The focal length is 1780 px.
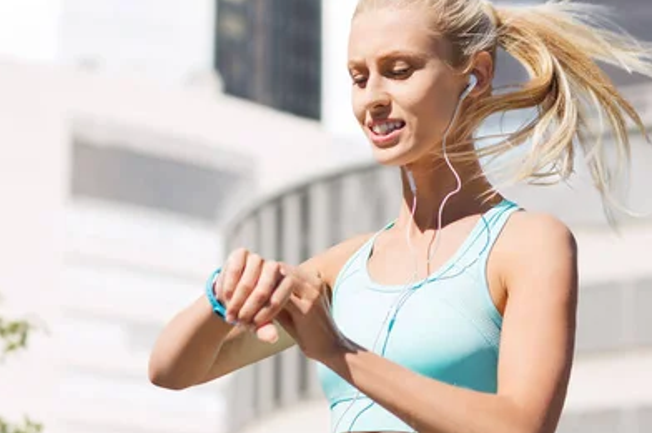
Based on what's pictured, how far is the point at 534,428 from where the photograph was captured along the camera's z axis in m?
2.63

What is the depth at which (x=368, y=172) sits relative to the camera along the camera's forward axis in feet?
178

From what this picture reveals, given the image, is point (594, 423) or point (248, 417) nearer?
point (594, 423)

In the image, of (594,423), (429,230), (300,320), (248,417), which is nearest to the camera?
(300,320)

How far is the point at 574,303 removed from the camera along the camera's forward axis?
283cm

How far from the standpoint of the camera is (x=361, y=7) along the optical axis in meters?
3.04

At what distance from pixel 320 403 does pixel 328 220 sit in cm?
569

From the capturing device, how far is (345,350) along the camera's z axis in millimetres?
2627

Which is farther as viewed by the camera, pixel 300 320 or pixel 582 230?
pixel 582 230

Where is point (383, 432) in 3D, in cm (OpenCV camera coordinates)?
(9, 35, 291)

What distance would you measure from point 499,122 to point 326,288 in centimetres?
46

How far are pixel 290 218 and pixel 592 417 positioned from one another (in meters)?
13.1

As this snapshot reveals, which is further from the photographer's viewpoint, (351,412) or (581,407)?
(581,407)

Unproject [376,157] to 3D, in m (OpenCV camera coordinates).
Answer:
(0.08, -0.10, 2.98)

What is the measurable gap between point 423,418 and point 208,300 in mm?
431

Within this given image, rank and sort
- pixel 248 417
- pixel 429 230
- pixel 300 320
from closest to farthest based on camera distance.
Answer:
pixel 300 320, pixel 429 230, pixel 248 417

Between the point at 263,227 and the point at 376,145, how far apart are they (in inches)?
2204

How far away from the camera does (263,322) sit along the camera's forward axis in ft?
8.64

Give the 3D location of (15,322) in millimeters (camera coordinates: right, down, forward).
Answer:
(-2665, 907, 15389)

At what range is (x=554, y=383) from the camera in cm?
271

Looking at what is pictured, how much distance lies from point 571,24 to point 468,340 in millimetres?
701

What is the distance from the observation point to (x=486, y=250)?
116 inches

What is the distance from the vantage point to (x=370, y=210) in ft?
176
